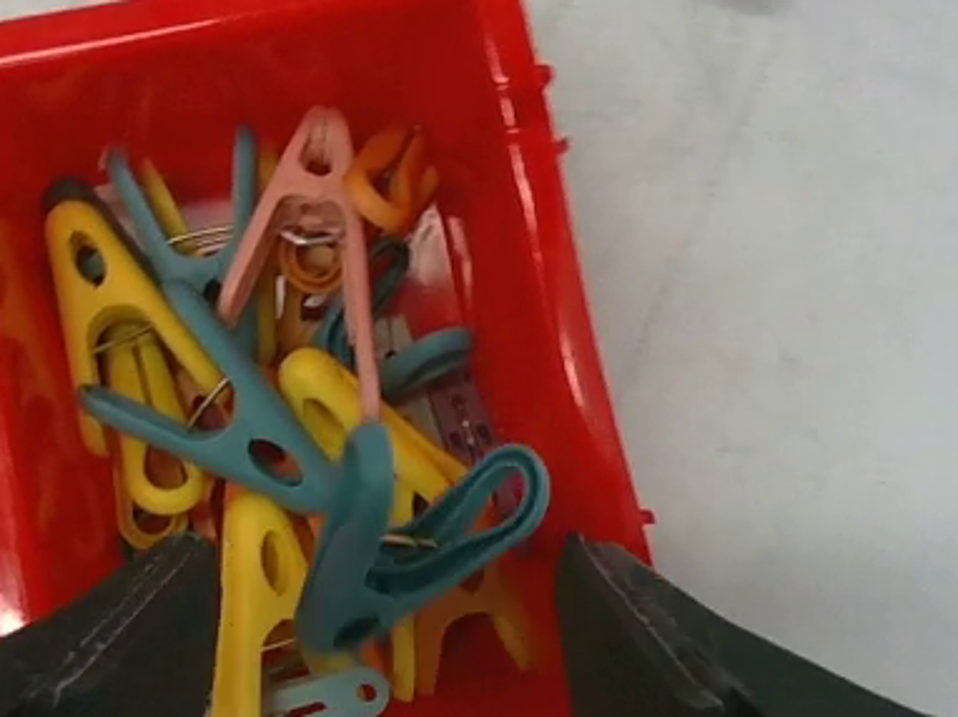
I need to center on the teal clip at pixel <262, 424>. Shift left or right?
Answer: Looks like left.
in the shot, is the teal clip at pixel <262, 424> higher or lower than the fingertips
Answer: The teal clip at pixel <262, 424> is higher in the shot.
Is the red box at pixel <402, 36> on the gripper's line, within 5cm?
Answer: Yes
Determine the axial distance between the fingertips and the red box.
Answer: 10.2cm.
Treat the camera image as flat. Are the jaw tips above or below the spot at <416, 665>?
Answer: In the camera image, the jaw tips are above the spot at <416, 665>.
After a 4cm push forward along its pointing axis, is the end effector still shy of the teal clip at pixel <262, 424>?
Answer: Yes
